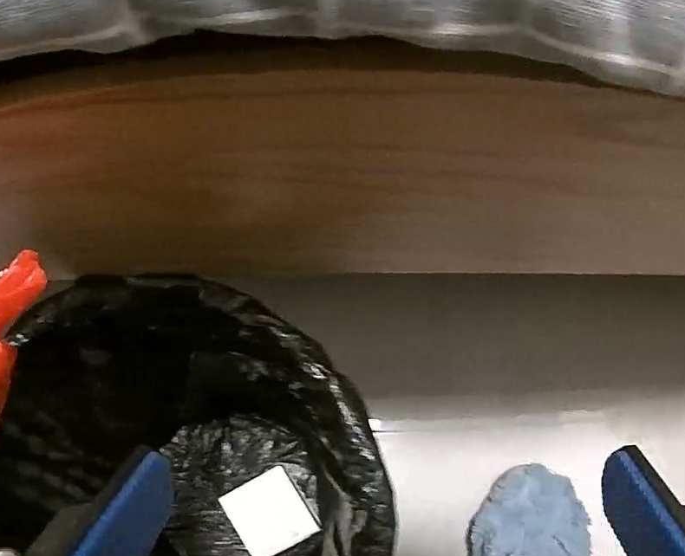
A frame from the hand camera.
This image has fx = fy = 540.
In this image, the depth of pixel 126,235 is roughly 260 millimeters.
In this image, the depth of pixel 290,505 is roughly 460 millimeters.
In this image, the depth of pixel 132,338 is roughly 336 millimeters.
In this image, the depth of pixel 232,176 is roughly 214 millimeters.
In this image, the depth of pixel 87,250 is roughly 276 millimeters.
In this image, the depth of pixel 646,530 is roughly 81 millimeters.
